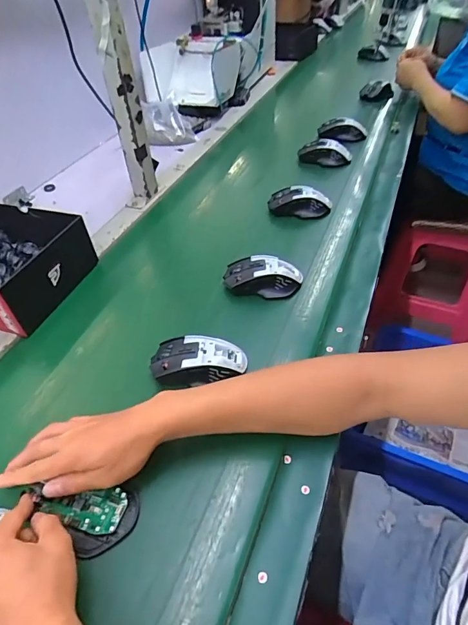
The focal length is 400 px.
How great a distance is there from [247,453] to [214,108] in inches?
37.47

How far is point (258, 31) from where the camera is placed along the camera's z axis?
115.8 cm

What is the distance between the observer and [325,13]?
6.182ft

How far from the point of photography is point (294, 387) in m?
0.404

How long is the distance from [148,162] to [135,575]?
0.664 metres

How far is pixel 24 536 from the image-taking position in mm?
355

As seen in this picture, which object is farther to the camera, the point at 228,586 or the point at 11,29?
the point at 11,29

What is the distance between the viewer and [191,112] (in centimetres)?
107.4

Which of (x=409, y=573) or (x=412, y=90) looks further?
(x=412, y=90)

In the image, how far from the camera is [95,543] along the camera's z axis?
369mm

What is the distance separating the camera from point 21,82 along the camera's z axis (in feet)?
2.666

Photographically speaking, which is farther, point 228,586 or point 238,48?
point 238,48

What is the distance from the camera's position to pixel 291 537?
0.370 metres

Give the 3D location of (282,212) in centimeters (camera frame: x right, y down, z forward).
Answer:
(8.9, -18.4, 73.5)

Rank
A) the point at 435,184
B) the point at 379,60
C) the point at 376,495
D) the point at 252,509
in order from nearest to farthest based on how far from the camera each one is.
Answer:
1. the point at 252,509
2. the point at 376,495
3. the point at 435,184
4. the point at 379,60

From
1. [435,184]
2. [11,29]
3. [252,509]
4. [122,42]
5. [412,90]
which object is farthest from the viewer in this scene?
[435,184]

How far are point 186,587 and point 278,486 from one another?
120 mm

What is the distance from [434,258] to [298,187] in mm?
993

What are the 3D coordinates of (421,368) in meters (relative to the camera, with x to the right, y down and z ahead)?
(0.175, 0.052, 0.372)

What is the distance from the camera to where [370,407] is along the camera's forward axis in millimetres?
398

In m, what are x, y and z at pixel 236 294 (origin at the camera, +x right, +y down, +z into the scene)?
(0.004, -0.026, 0.594)

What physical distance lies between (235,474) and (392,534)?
0.232 metres

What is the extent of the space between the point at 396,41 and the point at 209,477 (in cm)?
181.2
